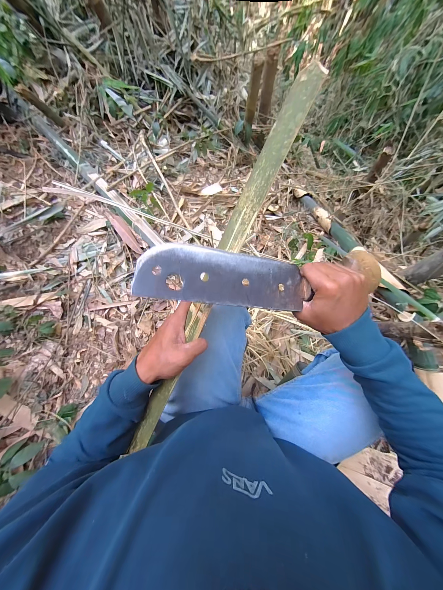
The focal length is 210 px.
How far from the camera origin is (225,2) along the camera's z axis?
1.494 metres

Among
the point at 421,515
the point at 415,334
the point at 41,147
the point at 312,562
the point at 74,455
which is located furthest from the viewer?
the point at 41,147

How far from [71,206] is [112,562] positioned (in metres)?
1.252

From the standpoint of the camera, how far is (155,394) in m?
0.316

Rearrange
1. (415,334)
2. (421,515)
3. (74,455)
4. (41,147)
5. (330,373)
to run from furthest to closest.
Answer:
(41,147)
(415,334)
(330,373)
(74,455)
(421,515)

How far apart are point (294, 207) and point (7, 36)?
6.156 ft

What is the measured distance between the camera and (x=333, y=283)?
251 mm

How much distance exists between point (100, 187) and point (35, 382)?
2.729 feet

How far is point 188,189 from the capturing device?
45.53 inches

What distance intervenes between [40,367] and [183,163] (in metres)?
1.260

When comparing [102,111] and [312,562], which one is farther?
[102,111]

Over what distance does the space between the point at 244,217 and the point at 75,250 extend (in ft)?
3.288

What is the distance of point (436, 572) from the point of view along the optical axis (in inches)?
6.61

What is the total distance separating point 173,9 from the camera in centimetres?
130.3

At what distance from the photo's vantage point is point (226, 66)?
4.828 ft

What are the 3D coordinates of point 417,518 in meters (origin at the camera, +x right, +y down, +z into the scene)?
(0.205, 0.234, 0.215)

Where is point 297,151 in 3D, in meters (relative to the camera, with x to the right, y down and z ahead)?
(0.734, -1.390, 1.999)

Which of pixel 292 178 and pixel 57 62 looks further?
pixel 292 178

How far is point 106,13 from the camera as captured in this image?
114.9 centimetres

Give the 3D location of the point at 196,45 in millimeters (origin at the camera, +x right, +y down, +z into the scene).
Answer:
(-164, -1644, 1360)

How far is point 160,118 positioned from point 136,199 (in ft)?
2.013

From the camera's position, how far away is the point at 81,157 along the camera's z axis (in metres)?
1.053

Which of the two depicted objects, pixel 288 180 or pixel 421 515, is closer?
pixel 421 515
